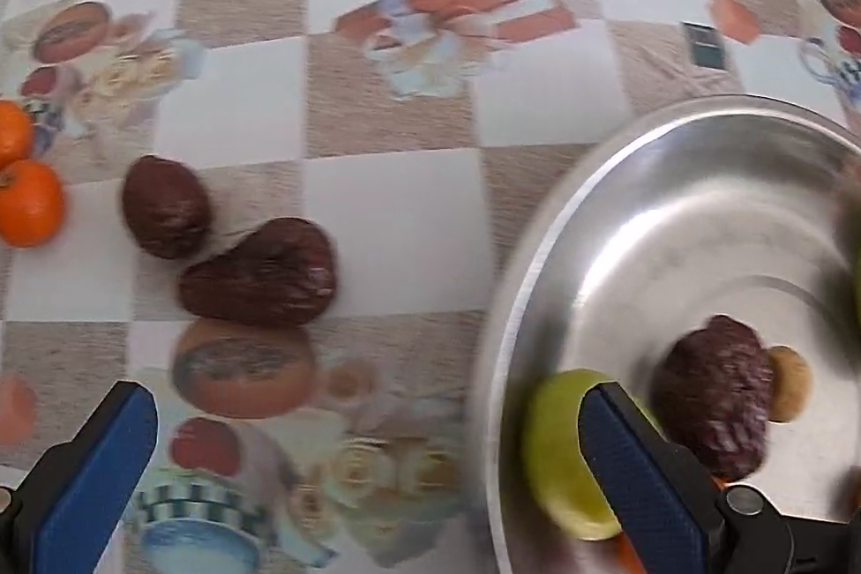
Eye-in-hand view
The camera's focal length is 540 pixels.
Of the two, the green fruit seen at (565, 488) and the steel bowl seen at (741, 206), the farther is the steel bowl.
Side to side, the width of the dark wrinkled fruit seen at (275, 278) is about 3.0 cm.
The distance from the dark wrinkled fruit seen at (275, 278) to the steel bowl seen at (741, 206) is 17.7 cm.
